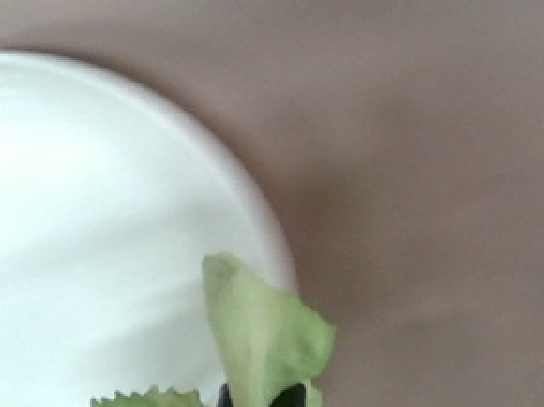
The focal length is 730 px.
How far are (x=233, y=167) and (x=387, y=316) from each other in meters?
0.088

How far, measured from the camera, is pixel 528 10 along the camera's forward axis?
0.250 metres

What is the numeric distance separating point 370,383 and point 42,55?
0.612ft

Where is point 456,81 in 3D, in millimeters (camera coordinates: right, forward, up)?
(68, 261, 45)

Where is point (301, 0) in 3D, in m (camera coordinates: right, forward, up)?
(0.011, 0.254, 0.072)

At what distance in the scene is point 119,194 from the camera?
0.282m

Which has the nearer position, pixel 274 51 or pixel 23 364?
pixel 274 51

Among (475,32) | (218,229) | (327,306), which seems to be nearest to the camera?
(475,32)

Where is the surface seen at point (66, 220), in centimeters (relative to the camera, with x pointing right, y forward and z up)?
(-7.9, 28.7, -0.6)

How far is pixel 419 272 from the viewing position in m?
0.290

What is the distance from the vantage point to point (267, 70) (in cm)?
26.4

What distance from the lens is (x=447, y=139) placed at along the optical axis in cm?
26.9

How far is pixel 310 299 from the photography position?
0.298 m

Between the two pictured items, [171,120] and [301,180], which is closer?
[171,120]

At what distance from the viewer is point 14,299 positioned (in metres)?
0.301

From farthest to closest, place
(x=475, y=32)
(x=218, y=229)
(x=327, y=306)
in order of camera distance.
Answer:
(x=327, y=306)
(x=218, y=229)
(x=475, y=32)

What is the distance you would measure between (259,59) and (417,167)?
72 millimetres

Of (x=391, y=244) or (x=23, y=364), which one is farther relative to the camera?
(x=23, y=364)

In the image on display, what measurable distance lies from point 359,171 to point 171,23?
0.088 m

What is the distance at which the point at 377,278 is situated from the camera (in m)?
0.292

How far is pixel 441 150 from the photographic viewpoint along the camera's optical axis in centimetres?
27.1

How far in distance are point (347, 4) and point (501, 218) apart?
102 millimetres

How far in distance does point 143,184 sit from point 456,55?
12.6 centimetres
